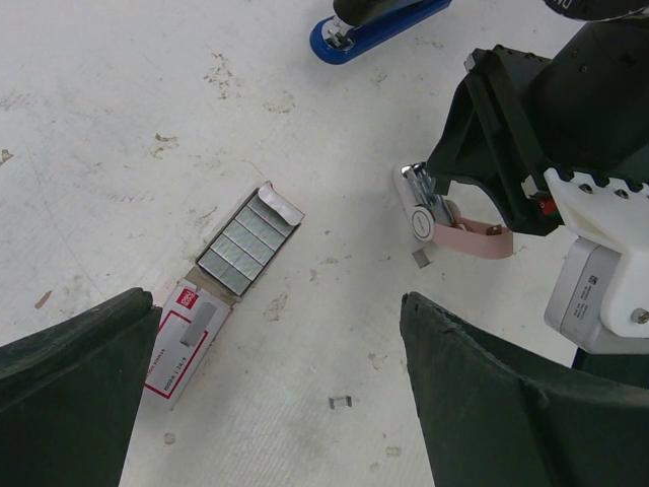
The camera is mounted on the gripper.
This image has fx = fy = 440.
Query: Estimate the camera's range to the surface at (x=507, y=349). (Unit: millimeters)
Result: 96 millimeters.
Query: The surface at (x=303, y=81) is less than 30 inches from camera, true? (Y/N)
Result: Y.
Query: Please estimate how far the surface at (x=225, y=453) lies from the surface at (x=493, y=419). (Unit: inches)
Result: 8.6 inches.
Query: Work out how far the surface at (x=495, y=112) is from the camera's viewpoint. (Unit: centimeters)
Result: 22.8 centimeters.
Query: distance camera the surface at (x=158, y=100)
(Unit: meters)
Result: 0.297 meters.
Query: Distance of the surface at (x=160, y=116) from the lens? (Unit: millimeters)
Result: 294 millimeters.
